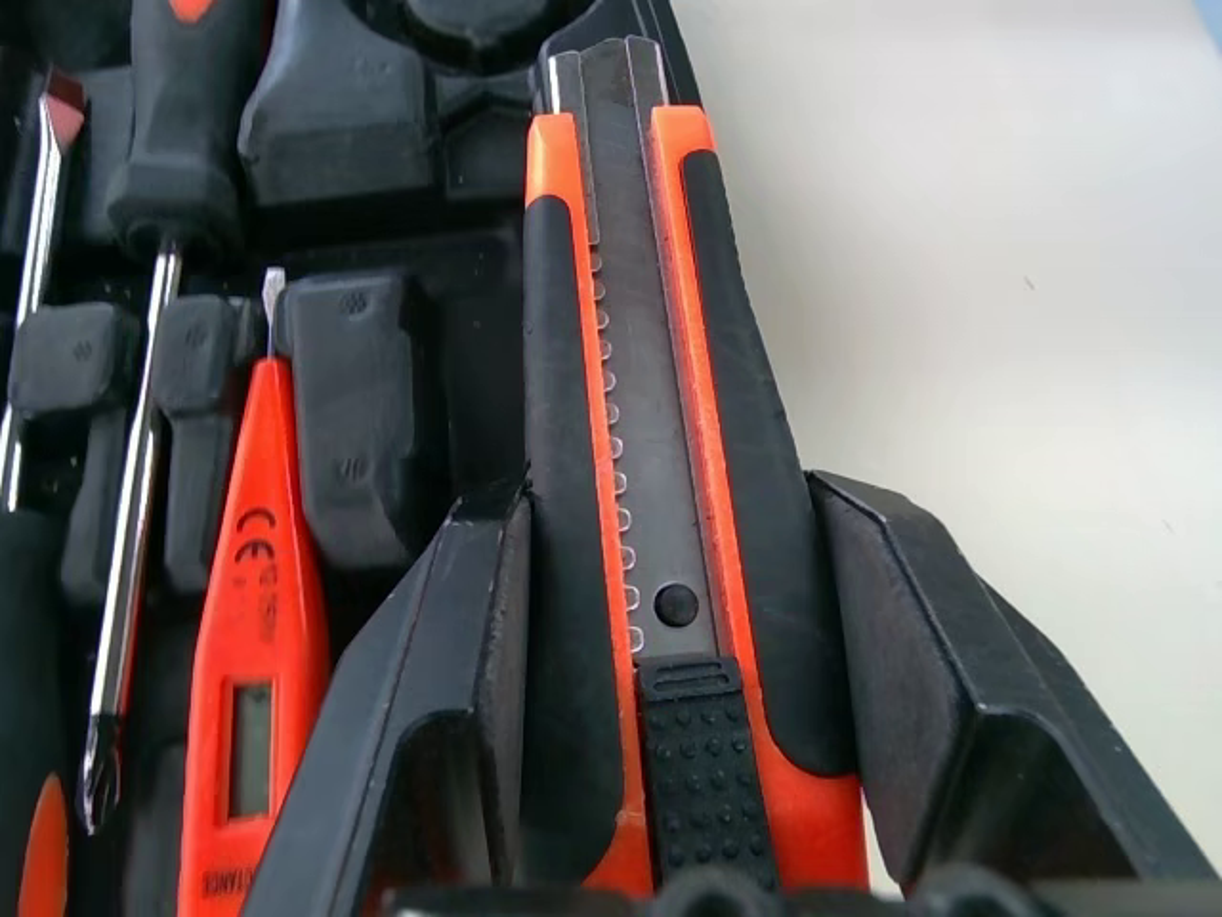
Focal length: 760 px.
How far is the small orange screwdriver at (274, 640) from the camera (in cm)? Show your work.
Actual size ≈ 1.7 cm
Edge pixels: (200, 630), (327, 648)
Size in pixels = √((327 - 200)² + (648 - 630)²) = 128 px
Distance = focal length × actual size / size in pixels = 760 × 1.7 / 128 = 10.1 cm
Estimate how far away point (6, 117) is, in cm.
14.3
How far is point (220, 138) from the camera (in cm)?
13.3
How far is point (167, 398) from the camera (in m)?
0.114
